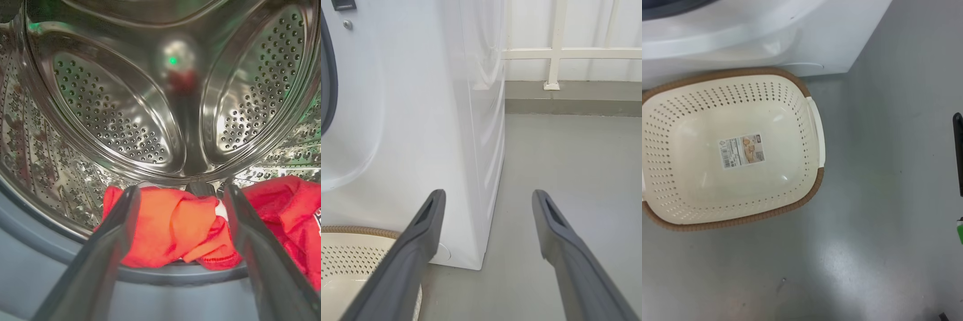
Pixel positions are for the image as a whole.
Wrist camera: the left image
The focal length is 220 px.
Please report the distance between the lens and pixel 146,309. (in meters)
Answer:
Its depth is about 0.171 meters.
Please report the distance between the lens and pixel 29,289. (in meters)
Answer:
Its depth is about 0.168 meters.
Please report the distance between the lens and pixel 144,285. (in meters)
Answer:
Its depth is about 0.187 meters.
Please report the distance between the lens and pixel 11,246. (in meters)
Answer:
Its depth is about 0.186 meters.
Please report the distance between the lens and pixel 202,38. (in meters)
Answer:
Its depth is about 0.362 meters.
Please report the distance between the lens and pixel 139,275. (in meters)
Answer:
Its depth is about 0.194 meters.
